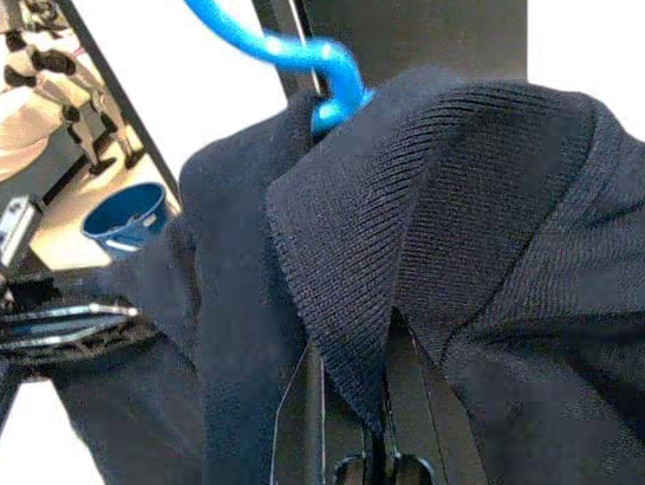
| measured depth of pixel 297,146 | 12.1 cm |
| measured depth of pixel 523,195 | 10.2 cm |
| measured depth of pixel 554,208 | 10.5 cm |
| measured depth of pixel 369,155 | 8.0 cm |
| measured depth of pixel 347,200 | 7.7 cm |
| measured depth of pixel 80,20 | 81.1 cm |
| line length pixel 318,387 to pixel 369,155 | 3.8 cm |
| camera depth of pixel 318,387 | 7.4 cm |
